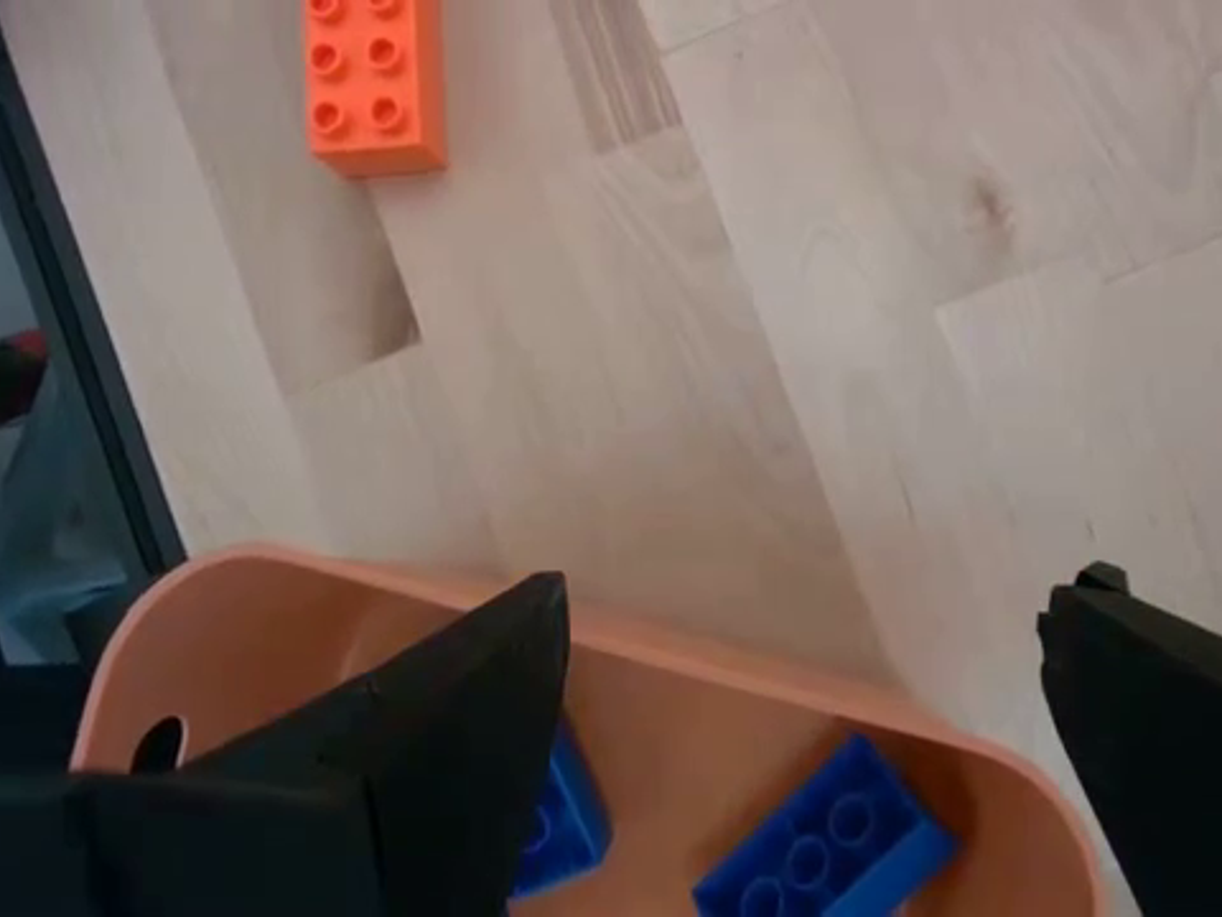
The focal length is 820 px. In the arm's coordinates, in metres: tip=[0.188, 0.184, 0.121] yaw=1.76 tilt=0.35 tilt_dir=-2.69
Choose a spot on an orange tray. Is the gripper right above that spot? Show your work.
Orange tray: pixel (688, 724)
Where the gripper would land: (796, 517)
Gap right in the image ≈ -0.031 m
Gap up in the image ≈ -0.060 m
Image right, in the arm's axes = (cos(yaw), sin(yaw)) = (cos(1.76), sin(1.76)) = (-0.188, 0.982)
Image up, in the arm's axes = (-sin(yaw), cos(yaw)) = (-0.982, -0.188)
Move = gap right × image right + gap up × image up = -0.031 × (-0.188, 0.982) + (-0.060) × (-0.982, -0.188) = (0.065, -0.019) m
New position = tip + move = (0.188, 0.184) + (0.065, -0.019) = (0.253, 0.165) m
Distance to move = √(0.065² + (-0.019)²) = 0.068 m
Lined up (within 0.02 m)? 0.068 ≥ 0.02, so no
